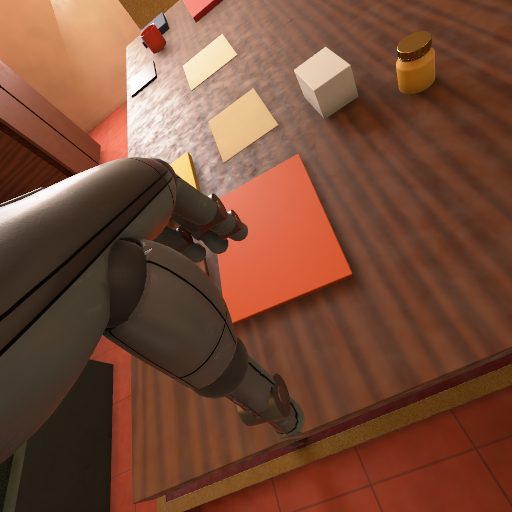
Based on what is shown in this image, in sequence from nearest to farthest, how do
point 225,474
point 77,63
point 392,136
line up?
1. point 392,136
2. point 225,474
3. point 77,63

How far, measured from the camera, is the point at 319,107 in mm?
699

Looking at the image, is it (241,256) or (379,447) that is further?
(379,447)

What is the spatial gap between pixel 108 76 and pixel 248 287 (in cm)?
430.9

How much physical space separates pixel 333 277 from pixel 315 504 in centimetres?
96.4

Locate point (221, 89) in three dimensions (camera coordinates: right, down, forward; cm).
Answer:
(-12.2, -58.9, 105.6)

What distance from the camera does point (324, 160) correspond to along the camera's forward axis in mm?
657

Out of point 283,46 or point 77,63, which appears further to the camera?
point 77,63

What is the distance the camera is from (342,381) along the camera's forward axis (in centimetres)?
43.5

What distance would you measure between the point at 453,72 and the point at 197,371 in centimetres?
76.7

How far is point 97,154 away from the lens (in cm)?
333.8

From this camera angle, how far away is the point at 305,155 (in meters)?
0.694

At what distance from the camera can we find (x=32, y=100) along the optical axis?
2814 mm

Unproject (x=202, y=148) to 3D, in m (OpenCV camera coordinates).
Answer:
(-0.167, -0.335, 0.930)

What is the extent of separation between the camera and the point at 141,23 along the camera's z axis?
2920 mm

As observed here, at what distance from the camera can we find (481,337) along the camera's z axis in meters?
0.382

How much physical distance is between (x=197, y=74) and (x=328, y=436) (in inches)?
58.28

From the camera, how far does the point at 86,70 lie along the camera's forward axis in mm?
3622

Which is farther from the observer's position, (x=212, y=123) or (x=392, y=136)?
(x=212, y=123)

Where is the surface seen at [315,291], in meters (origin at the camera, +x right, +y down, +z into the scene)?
(0.103, 0.062, 0.518)

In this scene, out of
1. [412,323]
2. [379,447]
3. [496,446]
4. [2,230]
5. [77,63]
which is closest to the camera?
[2,230]

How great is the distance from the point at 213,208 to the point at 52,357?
0.427ft

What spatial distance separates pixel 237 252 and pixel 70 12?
415.5 cm
